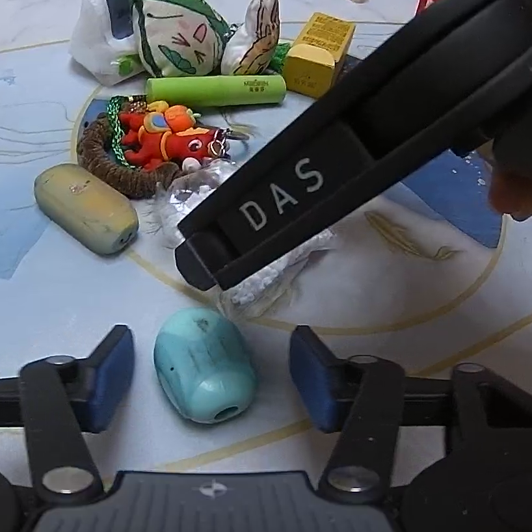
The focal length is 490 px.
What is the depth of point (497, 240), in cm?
22.5
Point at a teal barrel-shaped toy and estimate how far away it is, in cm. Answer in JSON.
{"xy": [204, 376], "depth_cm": 14.5}
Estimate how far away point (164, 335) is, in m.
0.158
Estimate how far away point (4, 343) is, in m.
0.166
